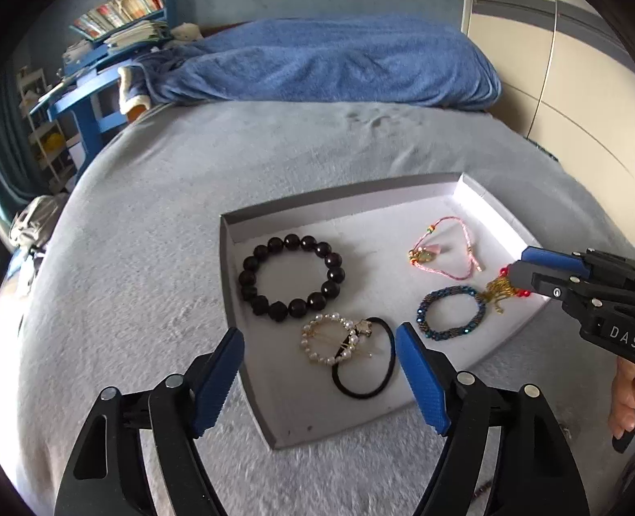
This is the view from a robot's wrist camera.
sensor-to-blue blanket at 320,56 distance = 24.3 inches
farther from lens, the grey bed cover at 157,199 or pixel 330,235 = the grey bed cover at 157,199
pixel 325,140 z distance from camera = 15.7 inches
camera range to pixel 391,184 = 10.1 inches
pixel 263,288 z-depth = 7.9 inches
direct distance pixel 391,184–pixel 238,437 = 10.5 inches
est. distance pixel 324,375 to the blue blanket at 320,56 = 33.8 inches
